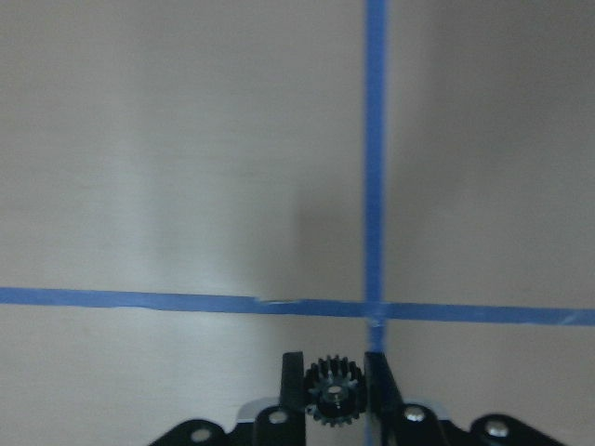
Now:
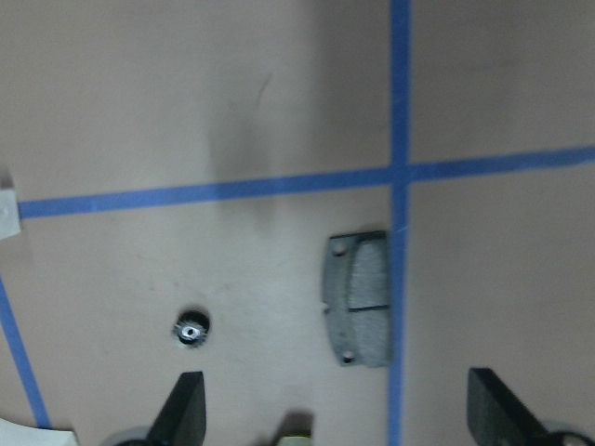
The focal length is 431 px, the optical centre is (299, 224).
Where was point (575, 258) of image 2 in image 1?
hidden
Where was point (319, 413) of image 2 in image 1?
out of view
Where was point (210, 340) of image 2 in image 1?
out of view
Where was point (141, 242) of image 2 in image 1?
out of view
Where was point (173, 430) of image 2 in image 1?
on the gripper
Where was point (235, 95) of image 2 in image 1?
out of view
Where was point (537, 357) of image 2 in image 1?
out of view
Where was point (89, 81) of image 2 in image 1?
out of view
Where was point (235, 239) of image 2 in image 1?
out of view
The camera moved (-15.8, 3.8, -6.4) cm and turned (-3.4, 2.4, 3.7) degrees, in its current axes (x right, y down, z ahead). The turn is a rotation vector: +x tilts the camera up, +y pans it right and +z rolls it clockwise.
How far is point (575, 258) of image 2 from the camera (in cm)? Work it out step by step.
Same point in image 1: hidden, so can't triangulate
Estimated depth ≈ 30.0 cm
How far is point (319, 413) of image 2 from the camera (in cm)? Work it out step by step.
Same point in image 1: out of view, so can't triangulate
Estimated depth ≈ 33.5 cm
